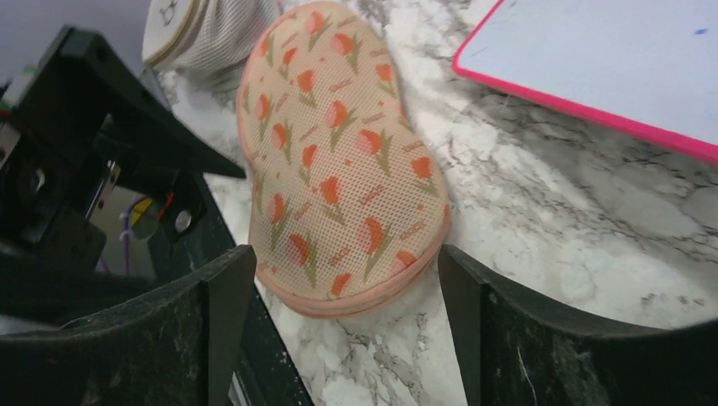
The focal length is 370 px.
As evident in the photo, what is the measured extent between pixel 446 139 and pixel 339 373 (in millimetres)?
224

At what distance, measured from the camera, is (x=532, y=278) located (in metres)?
0.26

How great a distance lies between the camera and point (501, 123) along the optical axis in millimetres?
304

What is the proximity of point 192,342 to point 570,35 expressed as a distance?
252 millimetres

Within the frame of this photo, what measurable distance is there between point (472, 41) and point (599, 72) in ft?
0.45

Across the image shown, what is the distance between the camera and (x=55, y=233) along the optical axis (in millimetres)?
188

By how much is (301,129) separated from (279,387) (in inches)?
9.51

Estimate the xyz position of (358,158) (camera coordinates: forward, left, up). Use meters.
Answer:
(0.305, 0.003, 0.039)

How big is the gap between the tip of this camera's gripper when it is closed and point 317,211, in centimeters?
16.4

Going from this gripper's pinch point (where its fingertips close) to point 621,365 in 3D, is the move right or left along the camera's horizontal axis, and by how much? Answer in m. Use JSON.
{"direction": "right", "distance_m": 0.042}

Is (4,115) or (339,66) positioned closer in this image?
(4,115)

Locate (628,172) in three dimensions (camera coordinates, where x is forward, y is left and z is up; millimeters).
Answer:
(248, -183, 22)

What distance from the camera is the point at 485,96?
12.52 inches

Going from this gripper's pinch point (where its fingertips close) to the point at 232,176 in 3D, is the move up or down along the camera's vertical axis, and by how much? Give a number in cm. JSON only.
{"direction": "up", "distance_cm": 4.0}

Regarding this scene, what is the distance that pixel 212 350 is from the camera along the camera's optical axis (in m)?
0.11

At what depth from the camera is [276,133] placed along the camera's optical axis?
363mm

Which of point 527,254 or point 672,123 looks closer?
point 672,123

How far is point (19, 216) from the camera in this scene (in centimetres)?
17.5

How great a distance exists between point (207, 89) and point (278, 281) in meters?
0.38

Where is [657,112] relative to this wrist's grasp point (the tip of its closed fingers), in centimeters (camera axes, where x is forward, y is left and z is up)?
(0.4, -13.2, 5.8)

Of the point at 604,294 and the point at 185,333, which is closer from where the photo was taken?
the point at 185,333

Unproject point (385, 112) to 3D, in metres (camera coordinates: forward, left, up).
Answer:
(0.334, -0.022, 0.084)

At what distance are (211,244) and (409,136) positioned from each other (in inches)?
10.97

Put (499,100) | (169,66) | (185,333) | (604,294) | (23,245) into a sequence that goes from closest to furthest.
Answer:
(185,333) < (23,245) < (604,294) < (499,100) < (169,66)

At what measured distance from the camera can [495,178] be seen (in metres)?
0.29

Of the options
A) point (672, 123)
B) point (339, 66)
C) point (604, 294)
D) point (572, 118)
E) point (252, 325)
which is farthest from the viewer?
point (252, 325)

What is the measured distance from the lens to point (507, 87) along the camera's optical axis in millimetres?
241
